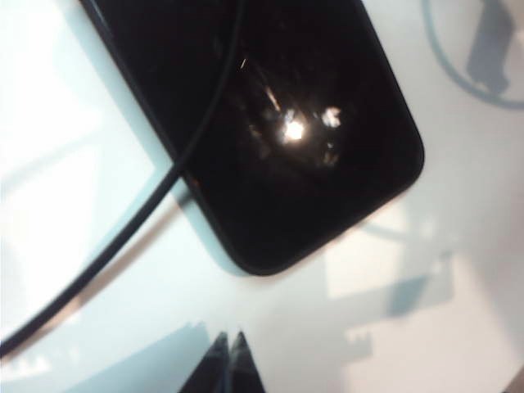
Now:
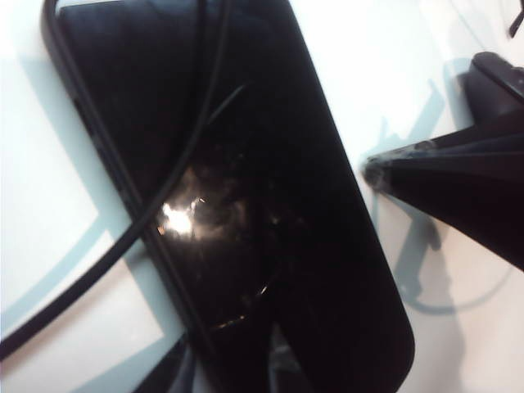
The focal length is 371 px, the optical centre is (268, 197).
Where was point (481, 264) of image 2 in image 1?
out of view
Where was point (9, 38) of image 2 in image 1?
out of view
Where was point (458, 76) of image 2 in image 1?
out of view
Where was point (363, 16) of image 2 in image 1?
out of view
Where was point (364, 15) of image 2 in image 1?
out of view
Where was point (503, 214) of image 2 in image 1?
out of view
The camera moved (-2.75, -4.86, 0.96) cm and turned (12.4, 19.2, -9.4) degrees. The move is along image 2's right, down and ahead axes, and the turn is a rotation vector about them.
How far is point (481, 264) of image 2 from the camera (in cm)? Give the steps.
Match in image 1: out of view, so can't triangulate
Estimated depth: about 21.9 cm
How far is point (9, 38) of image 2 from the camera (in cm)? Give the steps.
Match in image 1: out of view, so can't triangulate
Estimated depth: about 8.6 cm
